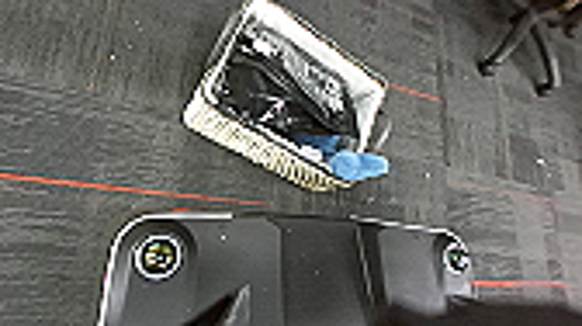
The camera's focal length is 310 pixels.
The actual distance between the basket at x=285, y=98 and the spot at pixel x=500, y=258 is close to 103.8 cm.
In this photo, of the spot at pixel x=275, y=199 and the basket at x=285, y=98, the one closer to the camera is the basket at x=285, y=98.
Of the spot at pixel x=60, y=150 and the spot at pixel x=500, y=258, nearest the camera position is the spot at pixel x=60, y=150.
Looking through the camera, the spot at pixel x=39, y=64 is about 61.4 cm away.
